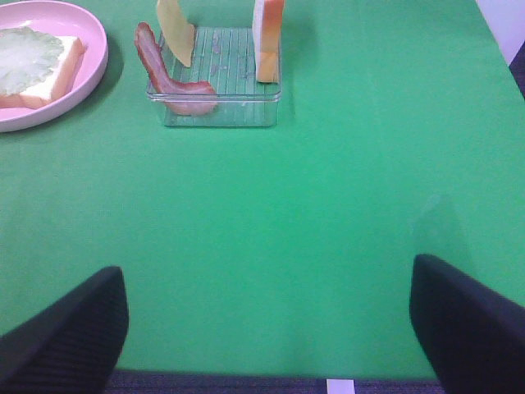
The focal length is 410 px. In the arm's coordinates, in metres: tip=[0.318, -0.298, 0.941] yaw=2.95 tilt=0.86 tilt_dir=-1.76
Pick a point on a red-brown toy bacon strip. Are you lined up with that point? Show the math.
Red-brown toy bacon strip: pixel (148, 49)
Going straight down, the gripper lands at: (255, 360)
Offset right in the image ≈ -0.105 m
Offset up in the image ≈ 0.276 m
Image right, in the arm's axes = (cos(yaw), sin(yaw)) = (cos(2.95), sin(2.95)) = (-0.982, 0.190)
Image up, in the arm's axes = (-sin(yaw), cos(yaw)) = (-0.190, -0.982)
Move = offset right · image right + offset up · image up = -0.105 · (-0.982, 0.190) + 0.276 · (-0.190, -0.982) = (0.051, -0.291) m
New position = tip + move = (0.318, -0.298) + (0.051, -0.291) = (0.369, -0.589) m
Distance to move = √(0.051² + (-0.291)²) = 0.295 m
Lined up (within 0.02 m)? 0.295 ≥ 0.02, so no
